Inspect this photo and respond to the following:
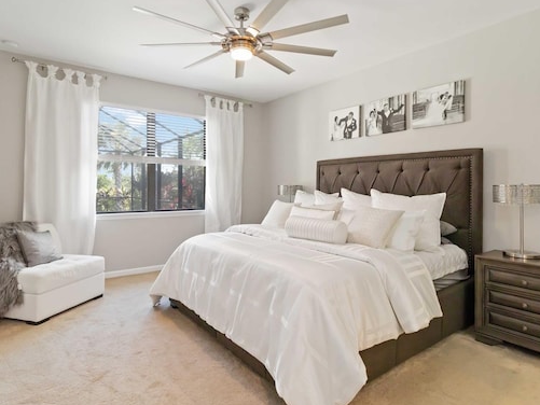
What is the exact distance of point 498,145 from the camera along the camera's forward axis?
9.49 ft

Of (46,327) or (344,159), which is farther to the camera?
(344,159)

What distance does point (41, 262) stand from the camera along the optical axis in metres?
3.04

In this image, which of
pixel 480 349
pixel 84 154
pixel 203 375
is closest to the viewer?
pixel 203 375

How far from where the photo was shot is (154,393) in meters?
1.84

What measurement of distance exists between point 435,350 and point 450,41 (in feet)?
9.18

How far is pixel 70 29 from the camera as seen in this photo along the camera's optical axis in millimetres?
2902

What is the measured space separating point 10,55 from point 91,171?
1473 millimetres

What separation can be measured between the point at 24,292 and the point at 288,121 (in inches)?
156

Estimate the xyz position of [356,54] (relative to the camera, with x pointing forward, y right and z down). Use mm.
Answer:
(3477, 920, -1591)

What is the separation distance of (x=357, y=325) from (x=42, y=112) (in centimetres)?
391

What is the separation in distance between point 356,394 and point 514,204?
1.88m

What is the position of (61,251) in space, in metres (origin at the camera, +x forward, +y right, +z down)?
(3.64, -2.40, 0.56)

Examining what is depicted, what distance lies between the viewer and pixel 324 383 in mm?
1590

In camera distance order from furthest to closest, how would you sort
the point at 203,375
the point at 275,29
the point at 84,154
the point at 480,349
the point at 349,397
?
the point at 84,154 → the point at 275,29 → the point at 480,349 → the point at 203,375 → the point at 349,397

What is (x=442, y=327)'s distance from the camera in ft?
8.27

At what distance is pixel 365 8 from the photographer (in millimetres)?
2582

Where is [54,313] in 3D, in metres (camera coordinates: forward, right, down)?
(2.85, -1.95, 1.00)

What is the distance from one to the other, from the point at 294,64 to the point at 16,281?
3539 millimetres

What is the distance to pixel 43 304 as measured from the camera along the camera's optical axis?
2.72 m

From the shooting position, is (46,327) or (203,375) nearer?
(203,375)

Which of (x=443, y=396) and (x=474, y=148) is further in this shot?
(x=474, y=148)

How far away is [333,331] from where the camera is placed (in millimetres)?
1657
